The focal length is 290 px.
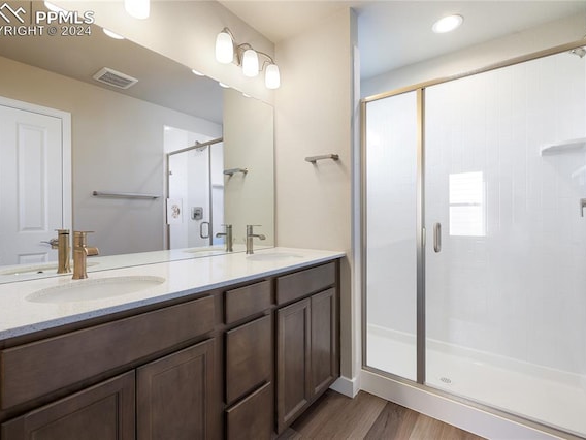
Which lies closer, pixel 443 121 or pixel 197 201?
pixel 197 201

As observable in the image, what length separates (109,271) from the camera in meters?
1.26

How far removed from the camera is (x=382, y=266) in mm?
2481

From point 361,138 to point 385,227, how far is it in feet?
2.81

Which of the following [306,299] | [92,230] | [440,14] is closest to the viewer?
[92,230]

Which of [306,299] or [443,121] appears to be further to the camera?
[443,121]

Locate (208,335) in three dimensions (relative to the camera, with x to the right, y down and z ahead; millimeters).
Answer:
(-311, 427, 1064)

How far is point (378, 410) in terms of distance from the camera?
170 centimetres

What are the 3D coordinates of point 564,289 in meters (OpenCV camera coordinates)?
(1.81, 0.46, 1.89)

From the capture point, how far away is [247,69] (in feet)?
6.29

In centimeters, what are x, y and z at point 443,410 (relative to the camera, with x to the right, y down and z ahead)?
(85, 107, 161)

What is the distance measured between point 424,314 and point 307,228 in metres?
0.96

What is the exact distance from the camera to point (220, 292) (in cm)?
111

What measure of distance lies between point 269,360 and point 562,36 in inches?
108

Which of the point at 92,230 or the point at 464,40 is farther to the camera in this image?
the point at 464,40

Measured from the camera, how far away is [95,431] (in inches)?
30.5

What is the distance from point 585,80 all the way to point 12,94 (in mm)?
2968

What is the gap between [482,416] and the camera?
1.50 meters

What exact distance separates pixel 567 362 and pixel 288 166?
2.29m

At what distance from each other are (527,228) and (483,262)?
14.9 inches

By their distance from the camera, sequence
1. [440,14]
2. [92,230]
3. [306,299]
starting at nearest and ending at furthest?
[92,230], [306,299], [440,14]

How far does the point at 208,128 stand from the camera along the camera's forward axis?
1767 millimetres

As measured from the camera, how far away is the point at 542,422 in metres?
1.41
